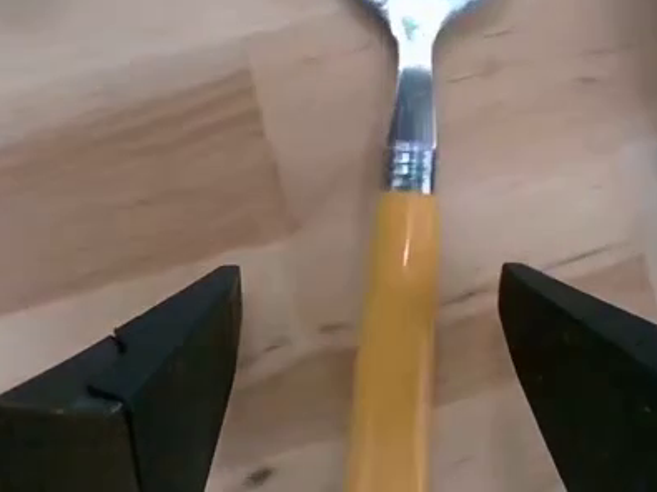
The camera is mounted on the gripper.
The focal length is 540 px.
Wrist-cam up/down from the tool axis toward the spoon near (403, 178)	up
gripper approach offset of the spoon near (403, 178)	0.4 in
the spoon near (403, 178) side-to-side offset relative to the gripper	right: 0.2 in
